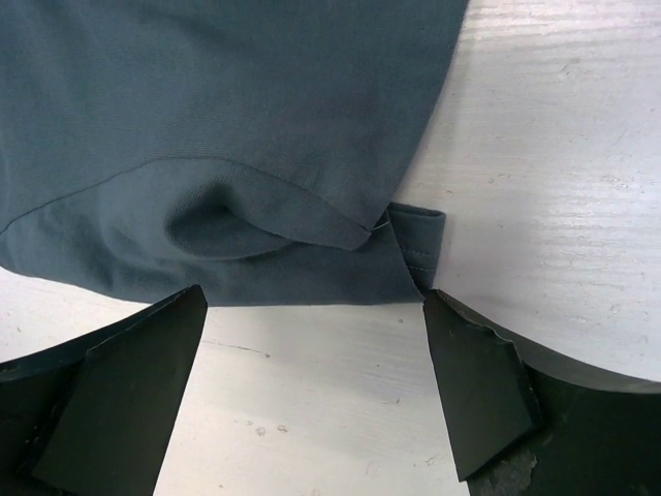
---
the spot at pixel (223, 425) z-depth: 236 mm.
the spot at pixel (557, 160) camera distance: 131 mm.
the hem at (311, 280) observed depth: 172 mm.
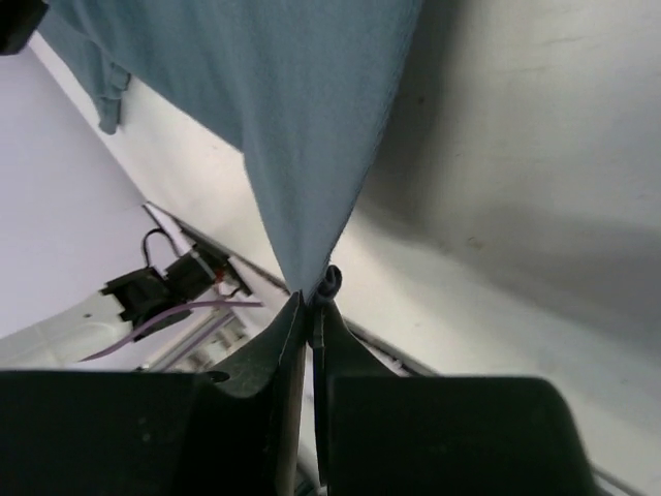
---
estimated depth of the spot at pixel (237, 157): 239 mm.
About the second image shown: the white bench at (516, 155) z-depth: 95 mm.
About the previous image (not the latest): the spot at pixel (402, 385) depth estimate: 185 mm.
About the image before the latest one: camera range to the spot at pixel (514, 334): 104 mm.
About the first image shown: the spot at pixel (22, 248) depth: 199 mm.
